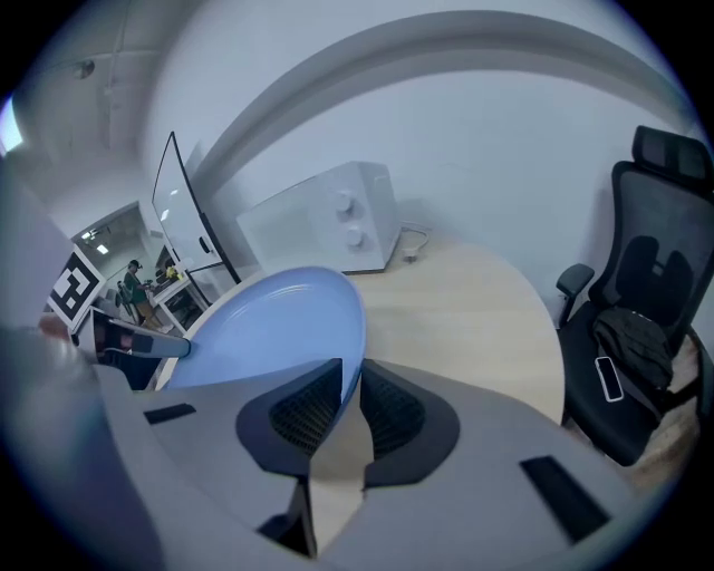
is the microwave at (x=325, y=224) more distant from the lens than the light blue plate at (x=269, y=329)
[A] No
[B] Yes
B
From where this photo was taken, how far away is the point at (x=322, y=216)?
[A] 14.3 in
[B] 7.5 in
A
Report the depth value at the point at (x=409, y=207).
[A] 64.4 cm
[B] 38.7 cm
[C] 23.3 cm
A
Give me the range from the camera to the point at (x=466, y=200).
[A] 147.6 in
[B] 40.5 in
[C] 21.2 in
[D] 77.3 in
C
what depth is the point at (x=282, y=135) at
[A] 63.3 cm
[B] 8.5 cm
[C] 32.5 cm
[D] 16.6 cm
A
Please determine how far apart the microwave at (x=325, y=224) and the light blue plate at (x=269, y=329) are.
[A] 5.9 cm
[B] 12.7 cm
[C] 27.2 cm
C
